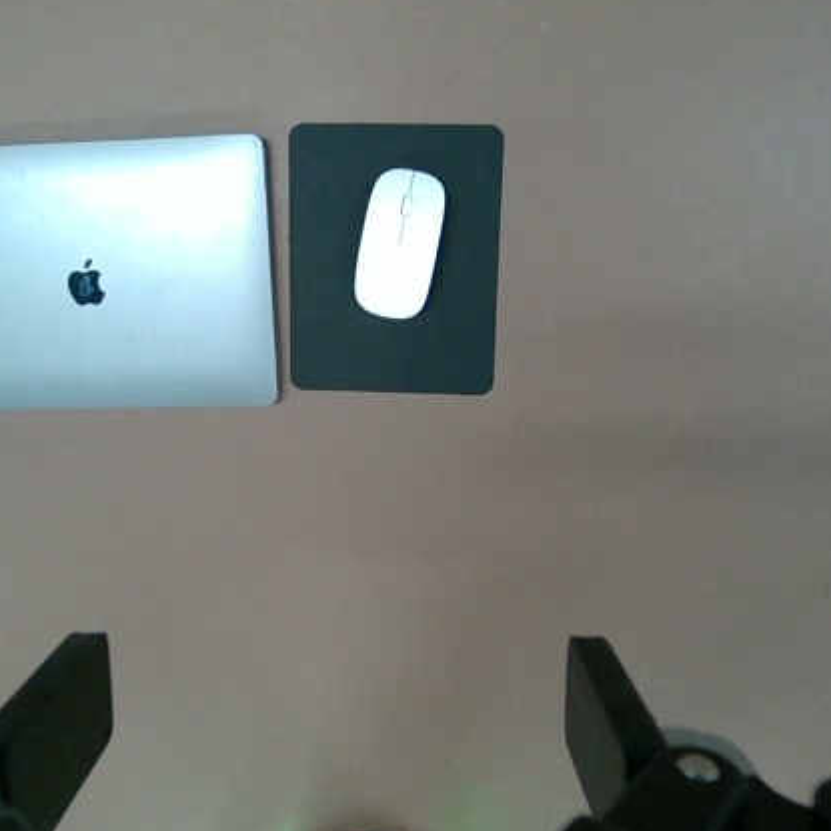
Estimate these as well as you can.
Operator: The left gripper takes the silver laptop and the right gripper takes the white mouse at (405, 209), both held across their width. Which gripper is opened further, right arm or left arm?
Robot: left arm
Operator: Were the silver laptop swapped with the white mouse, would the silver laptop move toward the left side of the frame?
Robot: no
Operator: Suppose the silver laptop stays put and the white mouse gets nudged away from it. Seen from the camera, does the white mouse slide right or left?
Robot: right
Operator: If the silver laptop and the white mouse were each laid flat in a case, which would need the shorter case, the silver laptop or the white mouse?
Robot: the white mouse
